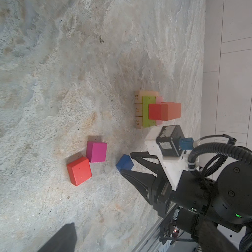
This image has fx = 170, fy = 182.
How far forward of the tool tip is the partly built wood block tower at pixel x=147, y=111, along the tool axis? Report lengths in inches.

10.7 inches

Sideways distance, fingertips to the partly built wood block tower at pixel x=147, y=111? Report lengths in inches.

0.9 inches to the right

